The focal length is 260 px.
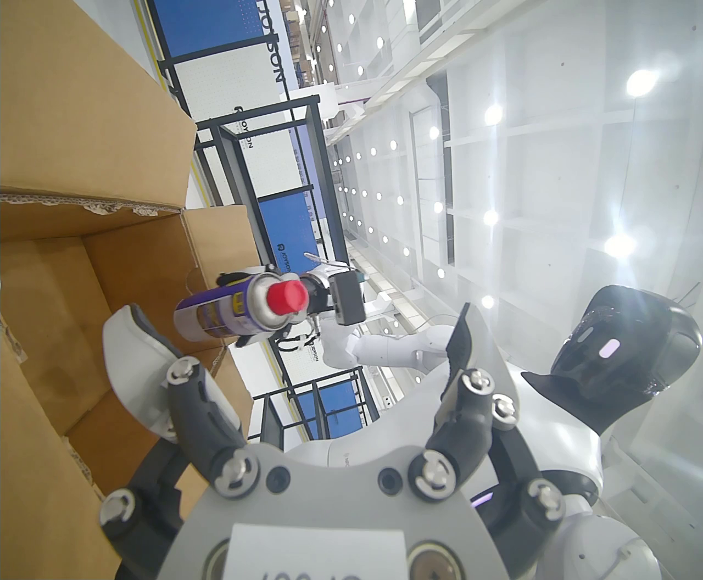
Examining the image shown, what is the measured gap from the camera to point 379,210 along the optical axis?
8.332 metres

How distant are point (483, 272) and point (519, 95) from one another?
3.240 m

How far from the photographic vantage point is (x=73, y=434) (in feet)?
0.892

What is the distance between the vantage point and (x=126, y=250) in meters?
0.381

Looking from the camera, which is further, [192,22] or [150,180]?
[192,22]

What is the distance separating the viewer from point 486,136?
481.0 cm

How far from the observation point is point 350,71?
22.468ft

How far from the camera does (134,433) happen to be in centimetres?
27.4

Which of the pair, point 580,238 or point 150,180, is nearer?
point 150,180

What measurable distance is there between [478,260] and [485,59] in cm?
373.9

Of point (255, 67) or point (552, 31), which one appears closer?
point (255, 67)

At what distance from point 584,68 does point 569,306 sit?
3541 mm

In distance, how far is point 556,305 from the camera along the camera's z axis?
442.3 centimetres

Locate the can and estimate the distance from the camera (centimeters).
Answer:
(235, 310), 26.5 centimeters

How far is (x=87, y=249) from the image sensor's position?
0.372m

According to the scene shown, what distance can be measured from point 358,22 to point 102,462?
9075 millimetres

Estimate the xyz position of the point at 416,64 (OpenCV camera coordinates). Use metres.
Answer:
(1.623, -4.669, 5.087)

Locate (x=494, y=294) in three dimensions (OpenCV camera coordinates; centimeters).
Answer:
(333.0, -1.3, 544.3)

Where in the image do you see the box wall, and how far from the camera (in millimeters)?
(83, 110), 163 millimeters
